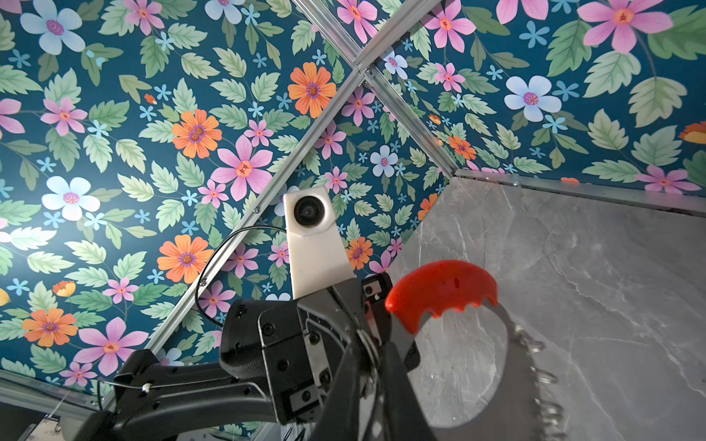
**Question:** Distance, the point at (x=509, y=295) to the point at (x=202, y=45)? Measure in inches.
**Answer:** Roughly 30.7 in.

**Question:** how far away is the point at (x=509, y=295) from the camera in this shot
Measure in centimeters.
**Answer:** Roughly 43.1 cm.

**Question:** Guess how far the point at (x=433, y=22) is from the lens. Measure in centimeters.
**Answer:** Roughly 40.3 cm.

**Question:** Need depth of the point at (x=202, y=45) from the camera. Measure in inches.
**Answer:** Roughly 21.2 in.

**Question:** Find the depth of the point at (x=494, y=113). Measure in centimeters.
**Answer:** Roughly 48.4 cm.

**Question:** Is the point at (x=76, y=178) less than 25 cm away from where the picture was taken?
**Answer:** No.

